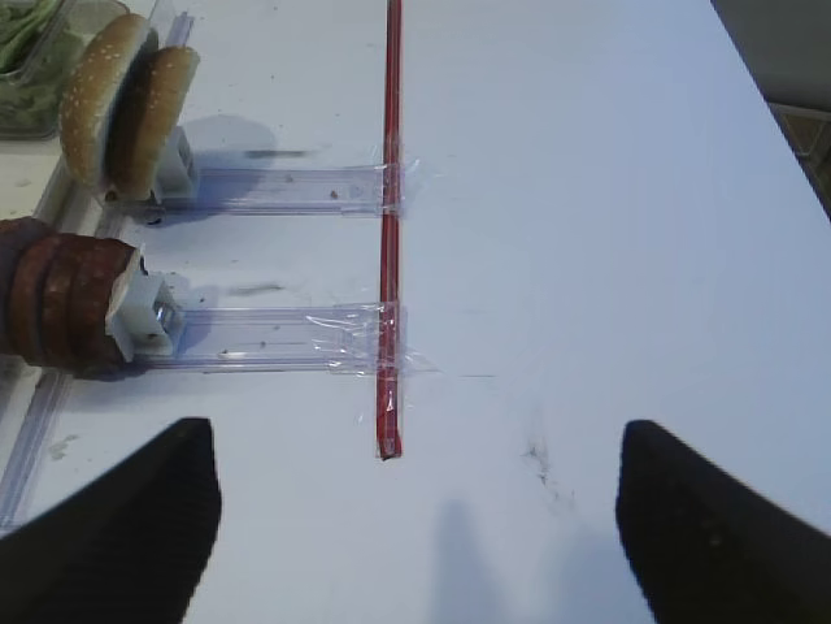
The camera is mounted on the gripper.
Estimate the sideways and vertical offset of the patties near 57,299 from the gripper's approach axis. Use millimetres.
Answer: The in-plane displacement from the gripper axis to the patties near 57,299 amounts to 158 millimeters to the left and 32 millimeters down.
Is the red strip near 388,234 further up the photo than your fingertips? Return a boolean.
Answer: True.
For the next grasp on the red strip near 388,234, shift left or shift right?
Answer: My answer: left.
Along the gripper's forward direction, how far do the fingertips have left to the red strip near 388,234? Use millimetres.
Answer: About 270 millimeters along the axis.
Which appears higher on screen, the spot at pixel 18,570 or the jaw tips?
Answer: In the camera image, the jaw tips appear higher than the spot at pixel 18,570.
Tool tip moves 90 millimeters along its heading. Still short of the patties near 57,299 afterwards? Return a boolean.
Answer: True
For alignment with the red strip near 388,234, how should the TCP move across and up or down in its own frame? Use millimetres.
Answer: Move the gripper 16 millimeters to the left and 34 millimeters down.
